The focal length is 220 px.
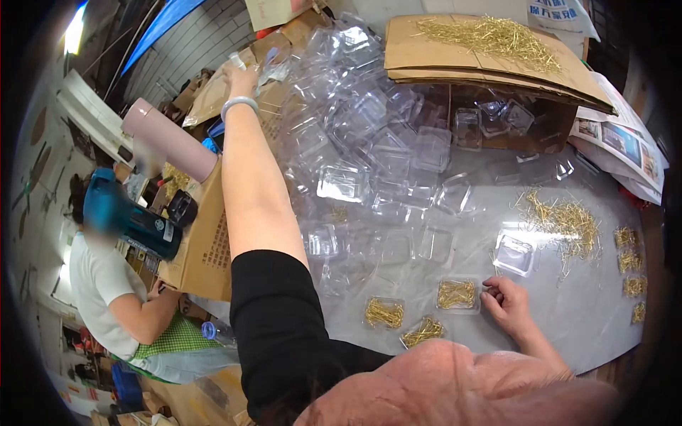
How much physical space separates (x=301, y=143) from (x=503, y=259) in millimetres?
482

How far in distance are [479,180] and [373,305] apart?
1.177ft

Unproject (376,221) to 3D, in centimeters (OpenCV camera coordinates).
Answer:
(7.0, 0.5, 45.7)

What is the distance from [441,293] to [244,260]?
13.35 inches

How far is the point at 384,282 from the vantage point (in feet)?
1.363

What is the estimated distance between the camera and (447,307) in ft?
1.122

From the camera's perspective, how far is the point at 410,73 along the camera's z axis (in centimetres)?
29.6

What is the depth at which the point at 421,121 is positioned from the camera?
1.488ft

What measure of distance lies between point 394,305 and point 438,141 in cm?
36.3

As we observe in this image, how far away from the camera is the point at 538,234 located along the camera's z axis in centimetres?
32.0

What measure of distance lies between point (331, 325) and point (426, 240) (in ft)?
0.842

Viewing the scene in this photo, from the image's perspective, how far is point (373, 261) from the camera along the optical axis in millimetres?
439

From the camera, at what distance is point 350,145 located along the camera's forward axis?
17.72 inches

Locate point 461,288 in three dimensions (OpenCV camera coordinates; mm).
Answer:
(217, 129, 348)

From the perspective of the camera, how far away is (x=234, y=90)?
0.920ft

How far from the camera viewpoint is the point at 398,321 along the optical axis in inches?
14.44

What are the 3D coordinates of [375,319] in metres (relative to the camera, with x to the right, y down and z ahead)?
(0.060, 0.192, 0.383)
